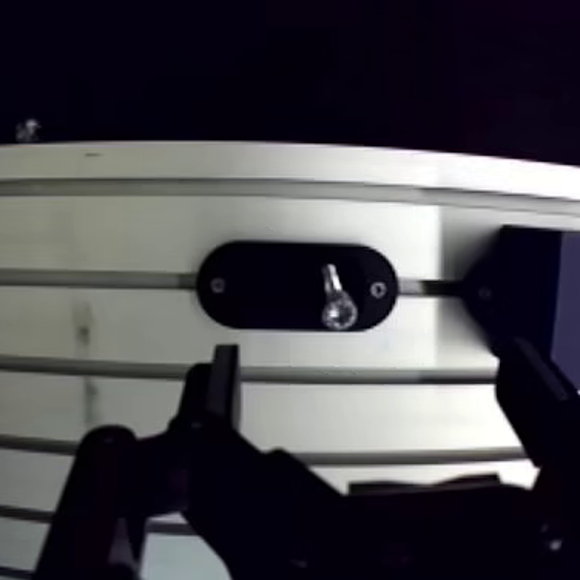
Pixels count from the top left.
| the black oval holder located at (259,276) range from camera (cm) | 30.0 |
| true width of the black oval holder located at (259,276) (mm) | 43 |
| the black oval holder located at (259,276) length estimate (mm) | 105 |
